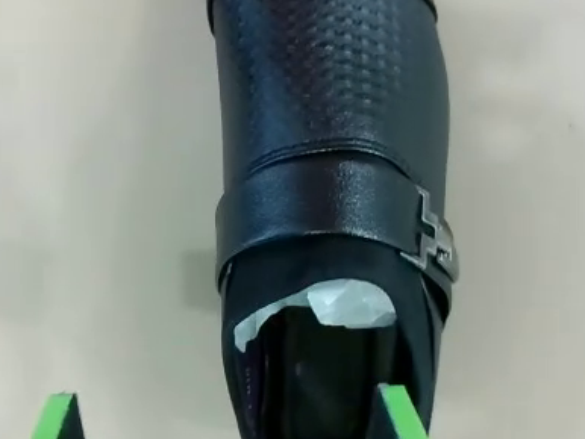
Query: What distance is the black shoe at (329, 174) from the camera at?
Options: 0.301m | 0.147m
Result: 0.147m
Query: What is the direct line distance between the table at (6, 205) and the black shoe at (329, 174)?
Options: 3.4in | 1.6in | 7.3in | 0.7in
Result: 7.3in
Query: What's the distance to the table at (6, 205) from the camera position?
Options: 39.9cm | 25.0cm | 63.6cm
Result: 25.0cm
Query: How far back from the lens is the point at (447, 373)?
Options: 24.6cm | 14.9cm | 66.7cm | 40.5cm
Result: 24.6cm
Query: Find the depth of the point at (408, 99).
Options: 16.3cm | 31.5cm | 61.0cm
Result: 16.3cm
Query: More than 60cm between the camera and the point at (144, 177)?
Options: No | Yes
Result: No
